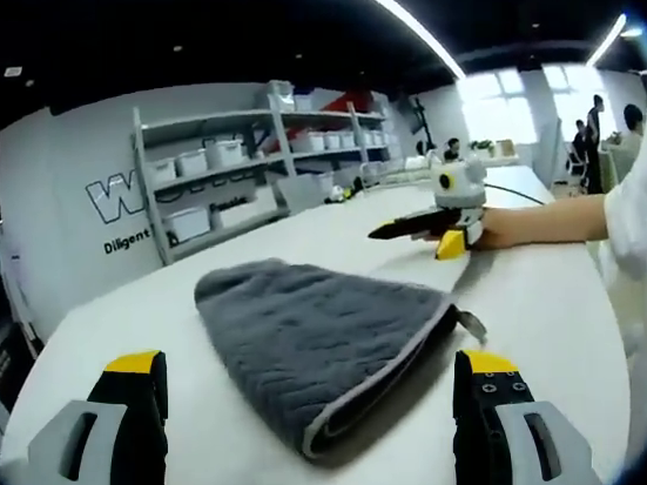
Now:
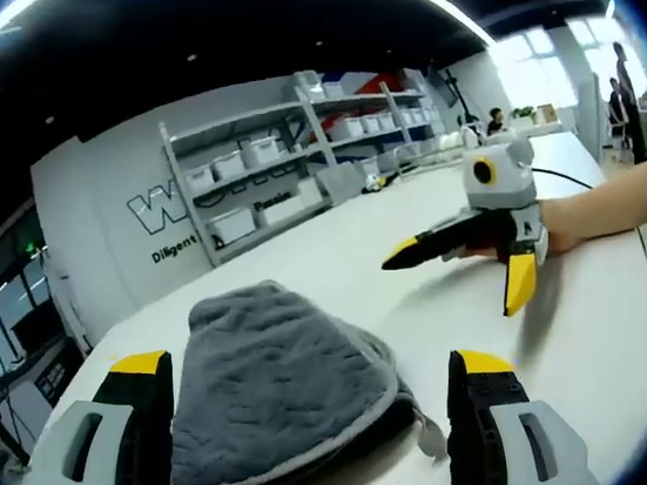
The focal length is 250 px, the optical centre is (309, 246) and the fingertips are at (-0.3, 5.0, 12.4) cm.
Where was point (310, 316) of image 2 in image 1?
[339, 276]
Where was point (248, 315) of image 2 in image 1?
[274, 279]
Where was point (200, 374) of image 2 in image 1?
[230, 332]
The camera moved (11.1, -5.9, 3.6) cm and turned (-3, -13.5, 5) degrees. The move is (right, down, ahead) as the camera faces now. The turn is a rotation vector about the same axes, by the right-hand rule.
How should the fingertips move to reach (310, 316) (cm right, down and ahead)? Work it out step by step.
Match in image 1: (339, 276)
Lens distortion: small
Without the rotation = (339, 276) rotated by (3, 13.5, -5) degrees = (403, 259)
Parallax in x = 403 - 310 = 93 px
Pixels from centre = 403 - 309 = 94 px
Depth = (focal length * move right - pixels from centre * move ahead) / parallax = (250 * 11.1 - 94 * 3.6) / 93 = (2775 - 338.4) / 93 = 2436.6 / 93 = 26.2 cm
Right of the camera ~ 0.1 cm
Down from the camera ~ 7.6 cm
From the fingertips = (right, down, depth) - fingertips = (0.1, 7.6, 26.2) - (-0.3, 5.0, 12.4) = (0.4, 2.6, 13.8) cm
Between the fingers? no
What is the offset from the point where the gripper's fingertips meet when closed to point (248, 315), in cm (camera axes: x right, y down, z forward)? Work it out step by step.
Match in image 1: (274, 279)
Lens distortion: small
Without the rotation = (274, 279) rotated by (3, 13.5, -5) degrees = (336, 266)
Parallax in x = 336 - 248 = 88 px
Pixels from centre = 336 - 309 = 27 px
Depth = (focal length * move right - pixels from centre * move ahead) / parallax = (250 * 11.1 - 27 * 3.6) / 88 = (2775 - 97.2) / 88 = 2677.8 / 88 = 30.4 cm
Right of the camera ~ -7.8 cm
Down from the camera ~ 8.8 cm
From the fingertips = (right, down, depth) - fingertips = (-7.8, 8.8, 30.4) - (-0.3, 5.0, 12.4) = (-7.5, 3.8, 18.0) cm
Between the fingers? no
